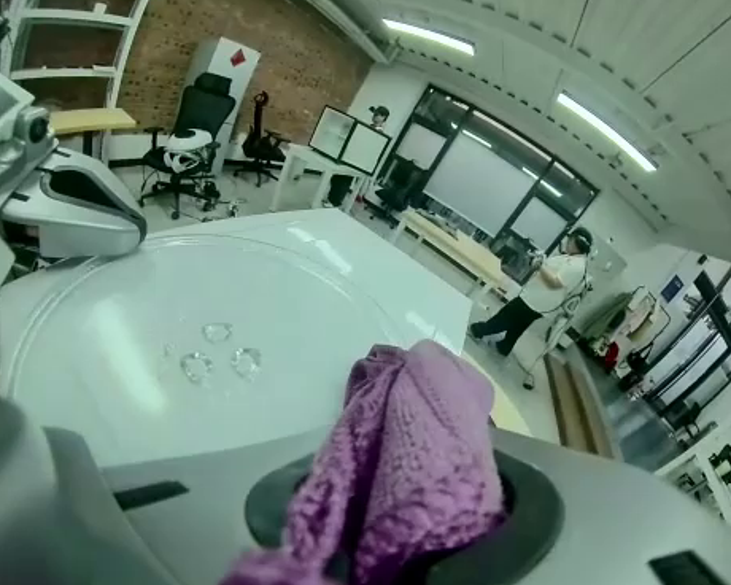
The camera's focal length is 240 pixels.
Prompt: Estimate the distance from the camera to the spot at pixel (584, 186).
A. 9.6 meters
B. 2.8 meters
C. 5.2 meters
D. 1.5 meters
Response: B

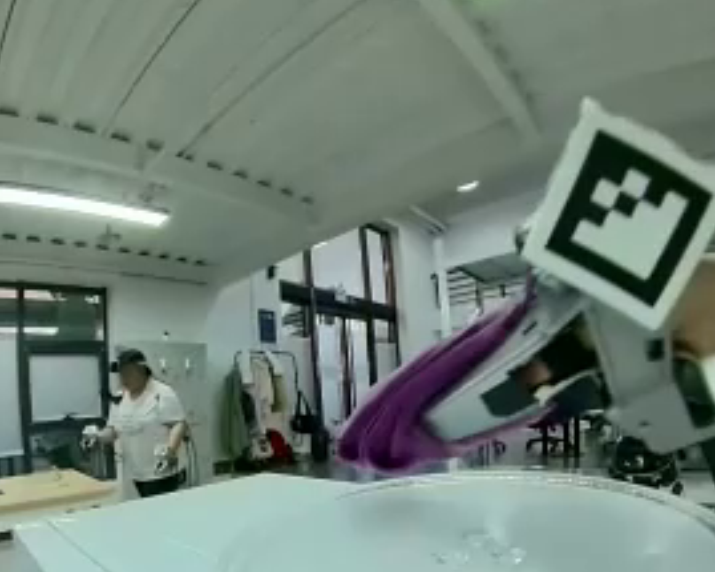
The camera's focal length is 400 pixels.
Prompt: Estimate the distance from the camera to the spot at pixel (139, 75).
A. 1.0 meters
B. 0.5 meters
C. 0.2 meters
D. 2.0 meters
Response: D

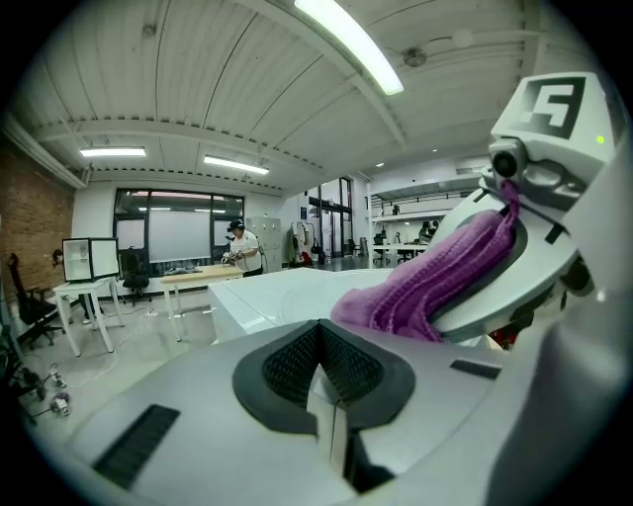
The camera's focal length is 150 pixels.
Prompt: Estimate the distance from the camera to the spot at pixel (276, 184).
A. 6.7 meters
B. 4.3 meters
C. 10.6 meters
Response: B

